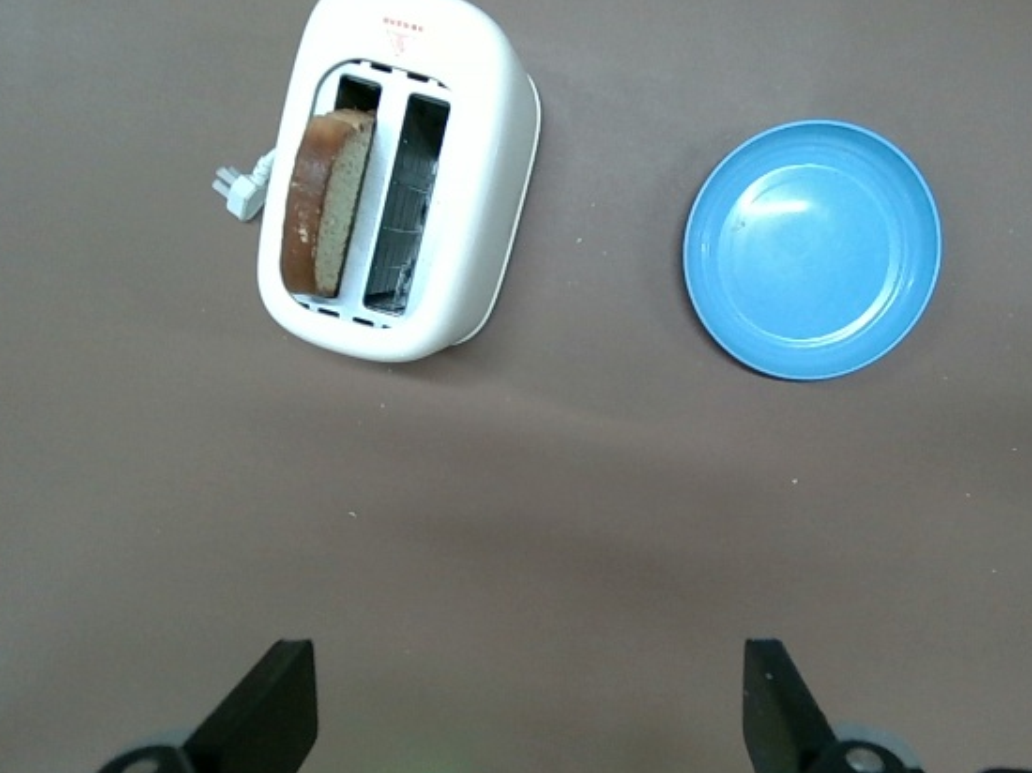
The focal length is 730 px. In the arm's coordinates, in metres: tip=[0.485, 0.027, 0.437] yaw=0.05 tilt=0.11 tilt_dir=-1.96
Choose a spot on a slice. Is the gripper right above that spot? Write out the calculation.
Slice: pixel (333, 156)
Going straight down, the gripper lands at: (591, 353)
Gap right in the image: about -0.126 m
Gap up in the image: about 0.138 m
Image right, in the arm's axes = (cos(yaw), sin(yaw)) = (cos(0.05), sin(0.05)) = (0.999, 0.050)
Image up, in the arm's axes = (-sin(yaw), cos(yaw)) = (-0.050, 0.999)
Move = gap right * image right + gap up * image up = -0.126 * (0.999, 0.050) + 0.138 * (-0.050, 0.999) = (-0.133, 0.132) m
New position = tip + move = (0.485, 0.027) + (-0.133, 0.132) = (0.352, 0.159) m
Length of the move = sqrt((-0.133)^2 + 0.132^2) = 0.187 m
Lined up (within 0.02 m)? 0.187 >= 0.02, so no
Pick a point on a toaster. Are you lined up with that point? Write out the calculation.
Toaster: pixel (398, 51)
Going straight down, the gripper lands at: (591, 353)
Gap right in the image: about -0.100 m
Gap up in the image: about 0.200 m
Image right, in the arm's axes = (cos(yaw), sin(yaw)) = (cos(0.05), sin(0.05)) = (0.999, 0.050)
Image up, in the arm's axes = (-sin(yaw), cos(yaw)) = (-0.050, 0.999)
Move = gap right * image right + gap up * image up = -0.100 * (0.999, 0.050) + 0.200 * (-0.050, 0.999) = (-0.110, 0.195) m
New position = tip + move = (0.485, 0.027) + (-0.110, 0.195) = (0.375, 0.222) m
Length of the move = sqrt((-0.110)^2 + 0.195^2) = 0.224 m
Lined up (within 0.02 m)? 0.224 >= 0.02, so no
